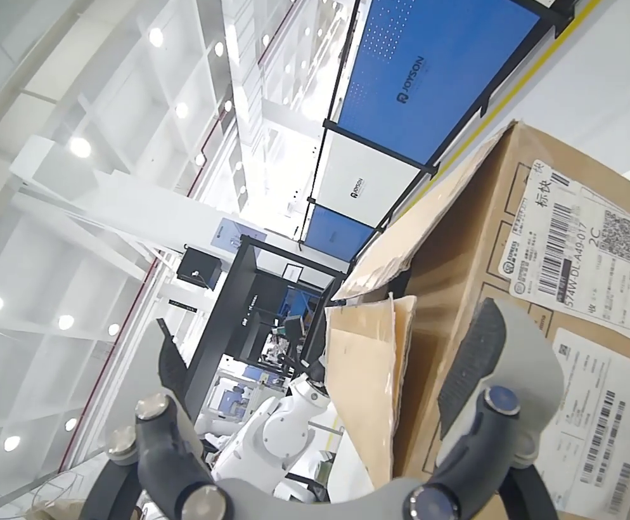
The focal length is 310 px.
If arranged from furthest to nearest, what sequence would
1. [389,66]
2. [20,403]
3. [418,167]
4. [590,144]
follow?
1. [20,403]
2. [418,167]
3. [389,66]
4. [590,144]

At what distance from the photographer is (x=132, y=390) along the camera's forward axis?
0.288 feet

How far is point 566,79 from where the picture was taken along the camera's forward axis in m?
1.408

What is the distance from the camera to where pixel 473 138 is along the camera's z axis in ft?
7.720

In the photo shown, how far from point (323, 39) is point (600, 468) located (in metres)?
7.550

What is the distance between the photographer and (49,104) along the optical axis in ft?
10.727

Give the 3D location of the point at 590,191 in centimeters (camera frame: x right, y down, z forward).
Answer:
(17.7, -4.4, 18.6)

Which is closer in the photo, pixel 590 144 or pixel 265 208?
pixel 590 144

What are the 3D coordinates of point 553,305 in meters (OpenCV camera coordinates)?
(0.140, 0.028, 0.168)

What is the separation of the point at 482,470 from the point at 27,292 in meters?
5.258

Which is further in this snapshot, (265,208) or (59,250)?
(265,208)

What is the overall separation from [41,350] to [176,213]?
2.776 m

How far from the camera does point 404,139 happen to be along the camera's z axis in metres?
2.813

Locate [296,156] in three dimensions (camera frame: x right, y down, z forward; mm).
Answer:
(-407, -1953, 6248)

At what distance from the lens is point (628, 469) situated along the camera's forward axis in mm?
154

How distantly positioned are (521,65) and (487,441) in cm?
265.9

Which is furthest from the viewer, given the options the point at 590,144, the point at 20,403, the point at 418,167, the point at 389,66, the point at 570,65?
the point at 20,403

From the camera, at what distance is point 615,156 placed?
0.975 meters

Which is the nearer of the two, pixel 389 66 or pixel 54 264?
pixel 389 66

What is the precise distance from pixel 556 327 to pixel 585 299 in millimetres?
29

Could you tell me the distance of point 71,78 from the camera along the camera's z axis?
334.0cm

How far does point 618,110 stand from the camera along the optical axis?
1023mm

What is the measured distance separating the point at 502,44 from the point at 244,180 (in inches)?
202.10
